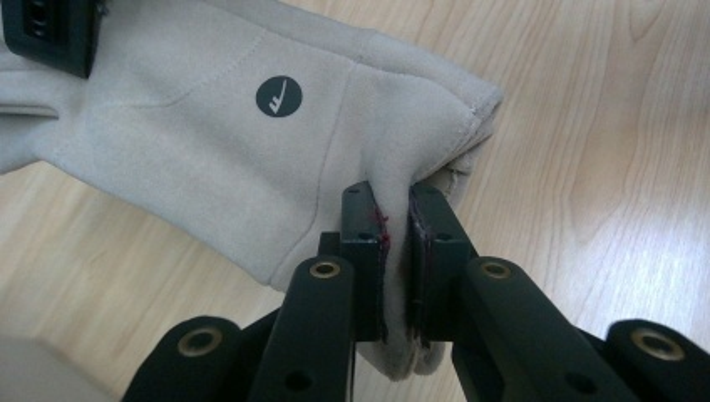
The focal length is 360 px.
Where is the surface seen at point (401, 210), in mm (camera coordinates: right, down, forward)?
(12, 2, 97)

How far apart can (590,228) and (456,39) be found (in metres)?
0.144

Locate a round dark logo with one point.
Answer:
(278, 96)

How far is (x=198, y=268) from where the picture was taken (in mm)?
231

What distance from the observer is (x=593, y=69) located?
20.4 cm

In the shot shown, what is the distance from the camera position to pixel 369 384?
178mm

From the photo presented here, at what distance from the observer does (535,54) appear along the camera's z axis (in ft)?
0.716

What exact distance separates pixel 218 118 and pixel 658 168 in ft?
0.670

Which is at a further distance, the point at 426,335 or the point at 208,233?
the point at 208,233

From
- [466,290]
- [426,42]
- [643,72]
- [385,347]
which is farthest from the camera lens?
[426,42]

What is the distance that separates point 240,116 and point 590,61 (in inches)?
7.76

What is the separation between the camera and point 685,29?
0.197 meters

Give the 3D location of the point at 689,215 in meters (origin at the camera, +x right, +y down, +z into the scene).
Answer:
(0.153, 0.006, 0.165)

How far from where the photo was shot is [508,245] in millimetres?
183

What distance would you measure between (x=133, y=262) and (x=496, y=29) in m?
0.288

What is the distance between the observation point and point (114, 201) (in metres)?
0.275

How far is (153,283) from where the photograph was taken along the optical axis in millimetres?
236

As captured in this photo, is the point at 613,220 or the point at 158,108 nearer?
the point at 158,108
